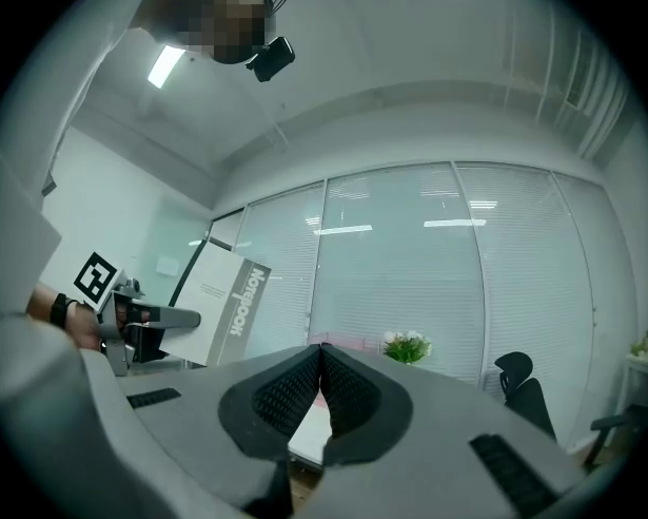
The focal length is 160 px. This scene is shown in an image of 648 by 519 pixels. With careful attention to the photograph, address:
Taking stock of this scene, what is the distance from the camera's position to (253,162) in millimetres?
2252

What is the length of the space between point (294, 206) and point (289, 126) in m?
1.51

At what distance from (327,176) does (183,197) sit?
212.8cm

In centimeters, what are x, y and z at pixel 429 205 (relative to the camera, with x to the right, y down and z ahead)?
(74.0, -38.2, 96.9)

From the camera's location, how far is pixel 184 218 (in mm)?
1851

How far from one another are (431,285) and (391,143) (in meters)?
1.35

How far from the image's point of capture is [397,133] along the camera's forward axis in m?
1.30

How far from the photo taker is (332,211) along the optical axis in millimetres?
1280

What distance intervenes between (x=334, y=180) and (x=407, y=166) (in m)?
0.66

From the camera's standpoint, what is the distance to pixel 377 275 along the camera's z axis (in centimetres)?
96.8

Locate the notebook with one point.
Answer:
(223,307)

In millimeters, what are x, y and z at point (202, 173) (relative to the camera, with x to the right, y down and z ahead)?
(-2081, -1481, 2148)

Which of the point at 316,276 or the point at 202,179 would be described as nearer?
the point at 316,276

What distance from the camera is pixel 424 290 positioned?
32.55 inches

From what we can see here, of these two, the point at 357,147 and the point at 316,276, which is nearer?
the point at 316,276

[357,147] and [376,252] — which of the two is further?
[357,147]

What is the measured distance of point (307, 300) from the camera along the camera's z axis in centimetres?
110.2

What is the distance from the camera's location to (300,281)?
117.6cm
